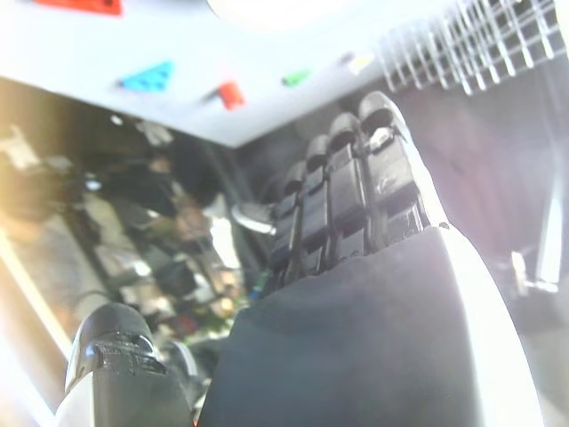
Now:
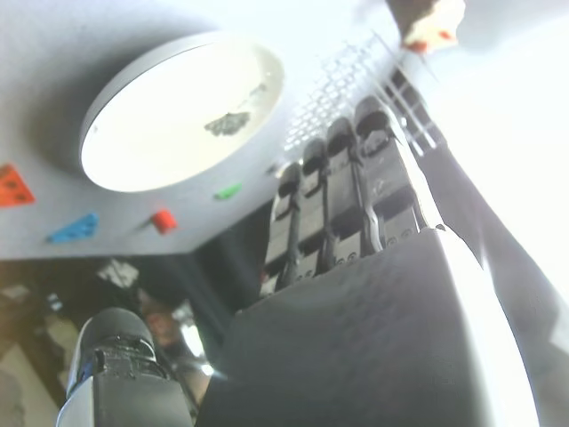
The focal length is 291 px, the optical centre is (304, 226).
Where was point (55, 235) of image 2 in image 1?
[129, 78]
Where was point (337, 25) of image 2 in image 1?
out of view
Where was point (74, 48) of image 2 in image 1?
out of view
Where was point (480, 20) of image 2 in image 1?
out of view
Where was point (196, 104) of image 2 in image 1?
out of view
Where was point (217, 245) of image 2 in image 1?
[262, 145]
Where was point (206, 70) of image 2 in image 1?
out of view
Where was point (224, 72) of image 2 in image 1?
out of view
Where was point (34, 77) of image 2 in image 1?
out of view
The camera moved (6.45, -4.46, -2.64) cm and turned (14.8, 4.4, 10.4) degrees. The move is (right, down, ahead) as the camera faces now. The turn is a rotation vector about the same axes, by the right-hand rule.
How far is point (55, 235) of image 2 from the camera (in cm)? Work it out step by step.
In image 1: (129, 78)
Lens distortion: small
Corrected for the turn = (129, 78) rotated by (-14.8, -4.4, -10.4) degrees = (96, 192)
Disparity in y = 192 - 235 = -43 px
Pixels from centre = 192 - 226 = -34 px
Depth = (focal length × move down - pixels from centre × move ahead) / disparity = (291 × (-4.46) - (-34) × (-2.64)) / (-43) = (-1297.86 - 89.76) / (-43) = -1387.62 / (-43) = 32.3 cm
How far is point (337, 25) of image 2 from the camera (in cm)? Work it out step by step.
In image 1: out of view, so can't triangulate
Depth by eye ≈ 29.1 cm
